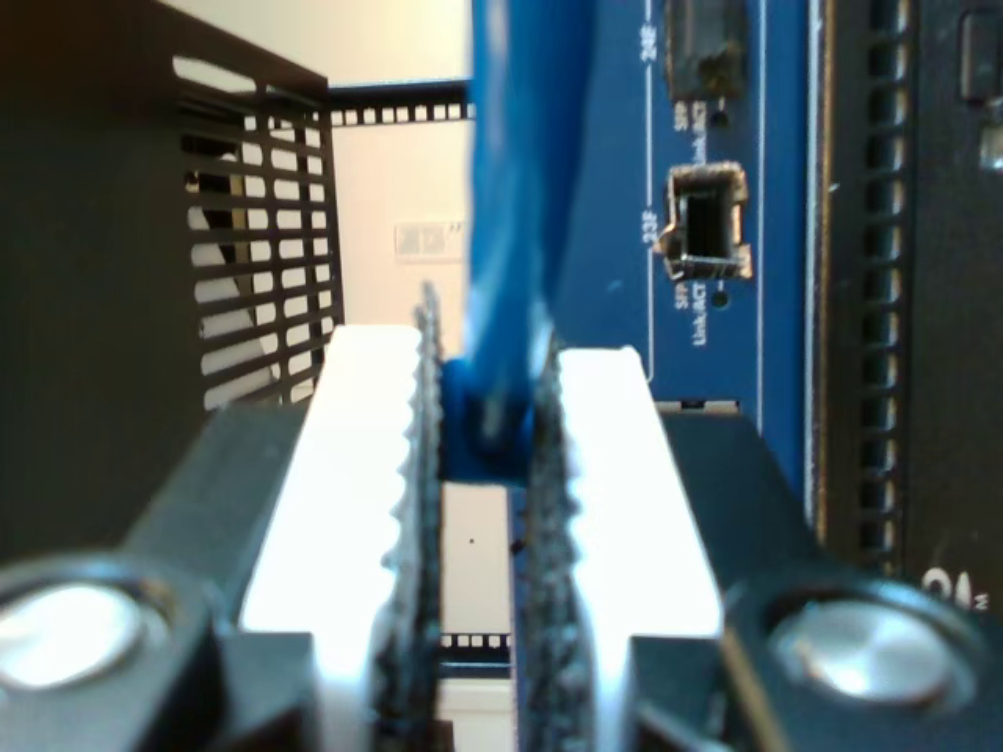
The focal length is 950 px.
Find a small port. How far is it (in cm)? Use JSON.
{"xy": [706, 237], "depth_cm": 14.4}
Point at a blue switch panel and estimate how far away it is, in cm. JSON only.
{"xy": [776, 314], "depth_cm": 14.4}
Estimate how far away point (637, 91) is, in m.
0.143
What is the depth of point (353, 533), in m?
0.076
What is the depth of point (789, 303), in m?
0.143
